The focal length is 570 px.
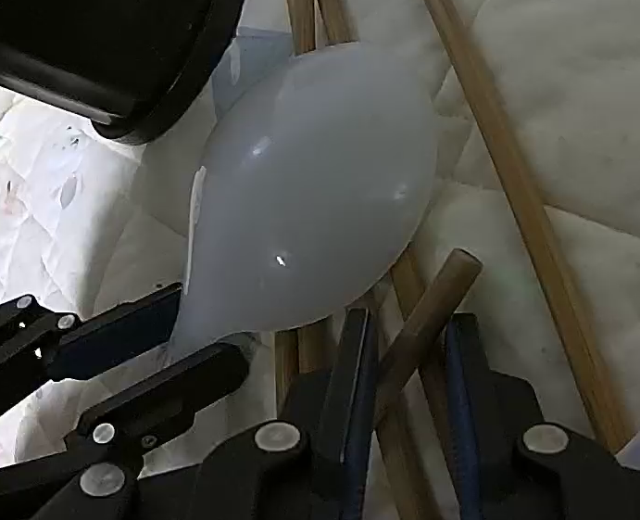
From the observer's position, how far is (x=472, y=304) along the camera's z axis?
0.128m

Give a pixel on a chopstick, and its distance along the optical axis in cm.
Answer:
[436, 301], 12.7 cm

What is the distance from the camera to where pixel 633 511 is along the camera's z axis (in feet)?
0.207

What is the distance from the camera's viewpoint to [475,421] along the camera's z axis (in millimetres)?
88

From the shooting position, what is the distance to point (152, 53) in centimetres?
20.5

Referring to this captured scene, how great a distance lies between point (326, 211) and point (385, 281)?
0.078ft

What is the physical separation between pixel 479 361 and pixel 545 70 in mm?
71

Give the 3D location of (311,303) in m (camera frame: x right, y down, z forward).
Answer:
(-0.002, 0.012, 0.152)

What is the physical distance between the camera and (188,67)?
0.212 meters

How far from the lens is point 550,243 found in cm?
11.3

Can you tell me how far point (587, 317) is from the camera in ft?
0.356

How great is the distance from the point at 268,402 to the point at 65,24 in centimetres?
14.7

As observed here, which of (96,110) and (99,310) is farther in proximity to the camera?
(99,310)

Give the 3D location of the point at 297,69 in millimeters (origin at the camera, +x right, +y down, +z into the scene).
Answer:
(-7, -55, 159)

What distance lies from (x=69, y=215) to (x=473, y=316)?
247 millimetres

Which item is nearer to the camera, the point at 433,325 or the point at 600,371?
the point at 600,371

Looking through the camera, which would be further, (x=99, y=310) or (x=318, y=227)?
(x=99, y=310)

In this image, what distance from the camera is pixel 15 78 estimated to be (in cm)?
19.4
